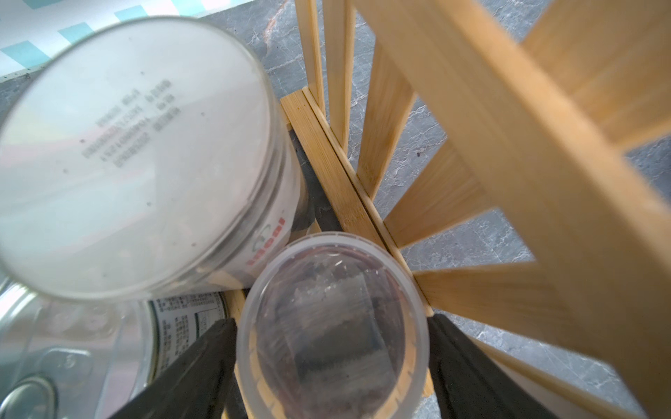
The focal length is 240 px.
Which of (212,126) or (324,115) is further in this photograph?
(324,115)

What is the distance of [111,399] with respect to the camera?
88 mm

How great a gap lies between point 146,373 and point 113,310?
2.6 centimetres

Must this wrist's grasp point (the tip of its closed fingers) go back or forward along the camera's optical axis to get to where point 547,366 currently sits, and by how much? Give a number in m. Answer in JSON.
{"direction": "forward", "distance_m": 0.057}

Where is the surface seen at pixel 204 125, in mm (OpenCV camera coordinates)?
(-39, -22, 72)

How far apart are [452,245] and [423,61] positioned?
14.6 cm

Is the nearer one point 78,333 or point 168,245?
point 168,245

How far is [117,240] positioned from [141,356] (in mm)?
55

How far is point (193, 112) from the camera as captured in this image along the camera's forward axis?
0.243ft

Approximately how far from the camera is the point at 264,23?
0.25 meters

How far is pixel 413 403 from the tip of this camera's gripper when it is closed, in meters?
0.03

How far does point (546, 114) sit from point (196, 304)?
13.9 centimetres

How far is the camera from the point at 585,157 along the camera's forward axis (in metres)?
0.04

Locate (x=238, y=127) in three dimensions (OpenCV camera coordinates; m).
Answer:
(-0.028, -0.022, 0.073)

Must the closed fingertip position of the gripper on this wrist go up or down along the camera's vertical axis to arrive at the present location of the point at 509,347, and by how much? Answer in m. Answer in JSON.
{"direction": "down", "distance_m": 0.039}

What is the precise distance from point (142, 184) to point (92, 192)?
0.046ft

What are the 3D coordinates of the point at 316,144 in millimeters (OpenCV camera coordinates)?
(-11, -43, 185)

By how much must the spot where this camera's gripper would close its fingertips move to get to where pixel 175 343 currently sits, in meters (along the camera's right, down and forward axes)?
(-0.064, 0.003, 0.001)

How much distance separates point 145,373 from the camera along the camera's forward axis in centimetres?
8.8

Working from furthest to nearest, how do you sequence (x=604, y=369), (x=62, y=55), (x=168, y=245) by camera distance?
(x=604, y=369), (x=62, y=55), (x=168, y=245)

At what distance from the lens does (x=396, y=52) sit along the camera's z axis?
69 mm

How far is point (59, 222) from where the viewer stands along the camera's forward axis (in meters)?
0.06

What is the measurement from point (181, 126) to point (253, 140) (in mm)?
23

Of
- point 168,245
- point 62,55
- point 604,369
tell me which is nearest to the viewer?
point 168,245

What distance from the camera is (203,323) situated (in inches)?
4.48

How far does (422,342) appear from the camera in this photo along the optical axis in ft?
0.26

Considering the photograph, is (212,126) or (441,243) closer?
(212,126)
